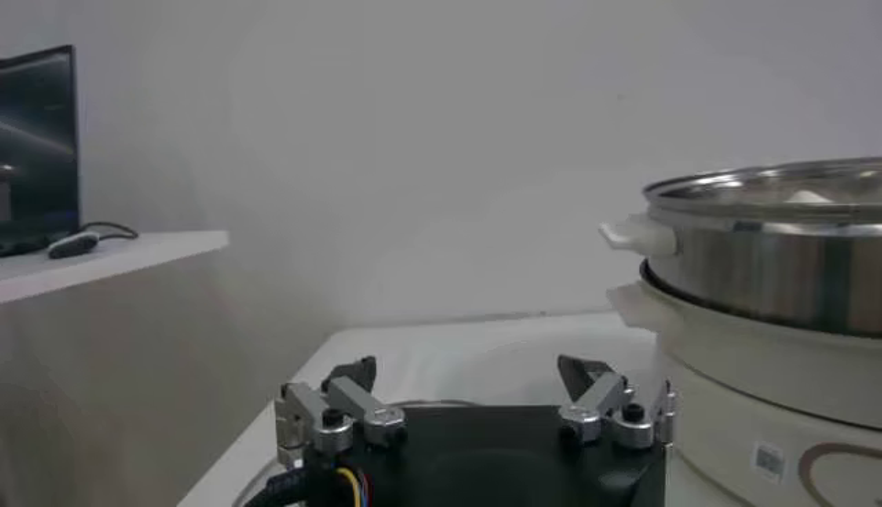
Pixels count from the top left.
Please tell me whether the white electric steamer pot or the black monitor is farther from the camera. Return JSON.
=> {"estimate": "black monitor"}
